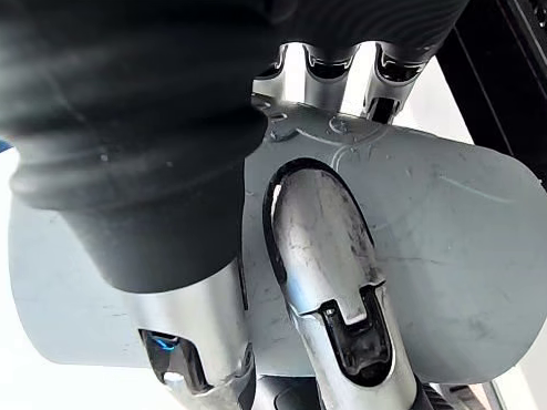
1. Depth estimate for pixel (248,352), please. Measure in metres.
0.068 metres
2. Depth to pixel (415,326), please. Measure in metres.
0.085 metres
3. Depth reading at pixel (352,362) in metres?
0.069 metres
4. what is distance of pixel (293,264) to the camera
Measure in metres.
0.065 metres
